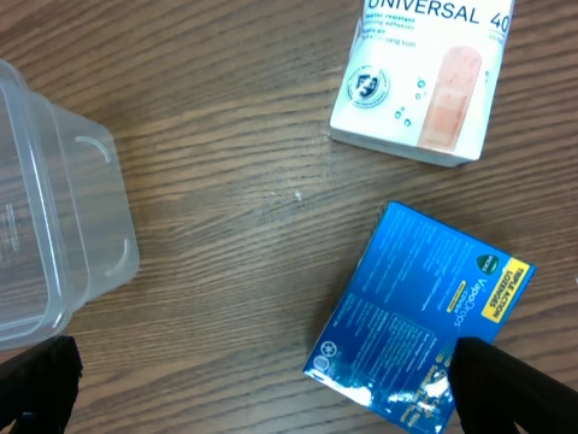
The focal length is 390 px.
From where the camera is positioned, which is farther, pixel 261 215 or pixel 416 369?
pixel 261 215

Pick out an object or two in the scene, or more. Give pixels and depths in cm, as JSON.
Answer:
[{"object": "white plaster box", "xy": [425, 66], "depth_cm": 20.2}, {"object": "blue box", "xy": [419, 320], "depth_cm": 21.7}]

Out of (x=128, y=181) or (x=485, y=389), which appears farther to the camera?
(x=128, y=181)

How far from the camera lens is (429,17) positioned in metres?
0.200

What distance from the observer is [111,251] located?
22.3cm

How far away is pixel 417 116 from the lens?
0.206m

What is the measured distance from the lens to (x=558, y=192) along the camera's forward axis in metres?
0.237

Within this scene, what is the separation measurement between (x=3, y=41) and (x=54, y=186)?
182 mm

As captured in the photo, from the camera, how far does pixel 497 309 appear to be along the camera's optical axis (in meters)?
0.213

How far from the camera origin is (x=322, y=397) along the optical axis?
0.831 feet

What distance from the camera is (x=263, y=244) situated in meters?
0.255

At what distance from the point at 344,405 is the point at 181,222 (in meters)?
0.159

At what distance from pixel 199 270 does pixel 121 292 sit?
0.060 meters

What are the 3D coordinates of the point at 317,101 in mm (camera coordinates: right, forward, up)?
(17, 249, 73)

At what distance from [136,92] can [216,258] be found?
12.7 cm

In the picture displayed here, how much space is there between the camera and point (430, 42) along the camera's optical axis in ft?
0.657

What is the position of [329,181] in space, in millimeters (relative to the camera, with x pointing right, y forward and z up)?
(25, 249, 22)

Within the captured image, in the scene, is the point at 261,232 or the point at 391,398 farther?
the point at 261,232
